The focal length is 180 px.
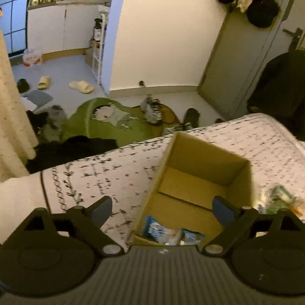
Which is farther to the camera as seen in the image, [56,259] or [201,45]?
[201,45]

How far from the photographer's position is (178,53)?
126.9 centimetres

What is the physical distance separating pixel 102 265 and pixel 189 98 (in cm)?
163.5

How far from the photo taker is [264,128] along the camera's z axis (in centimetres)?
55.5

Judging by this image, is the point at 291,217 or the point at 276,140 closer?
the point at 291,217

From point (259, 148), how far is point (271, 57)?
38.24 inches

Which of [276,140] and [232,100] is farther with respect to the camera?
[232,100]

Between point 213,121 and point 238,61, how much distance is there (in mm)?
578

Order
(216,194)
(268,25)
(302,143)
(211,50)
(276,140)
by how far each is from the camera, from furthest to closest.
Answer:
(211,50)
(268,25)
(302,143)
(276,140)
(216,194)

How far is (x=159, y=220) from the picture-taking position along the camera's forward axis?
288 mm

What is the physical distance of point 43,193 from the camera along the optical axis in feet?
0.87

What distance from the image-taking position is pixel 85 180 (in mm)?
303

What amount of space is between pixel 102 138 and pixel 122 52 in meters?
0.63

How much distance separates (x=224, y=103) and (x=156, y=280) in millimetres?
1614

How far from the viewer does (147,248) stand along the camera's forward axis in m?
0.06

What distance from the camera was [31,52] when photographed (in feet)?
4.68

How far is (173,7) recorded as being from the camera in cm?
91.7

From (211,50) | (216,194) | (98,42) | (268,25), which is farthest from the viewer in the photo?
(211,50)

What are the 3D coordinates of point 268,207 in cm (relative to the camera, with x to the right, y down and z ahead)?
(27.0, 13.0, 33.0)

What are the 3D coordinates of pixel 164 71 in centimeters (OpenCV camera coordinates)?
(9.1, -68.4, 135.1)

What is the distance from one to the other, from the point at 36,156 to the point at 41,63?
5.315 ft

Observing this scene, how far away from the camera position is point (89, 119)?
3.572 feet

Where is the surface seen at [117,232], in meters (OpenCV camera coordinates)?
(-0.059, 0.129, 0.261)
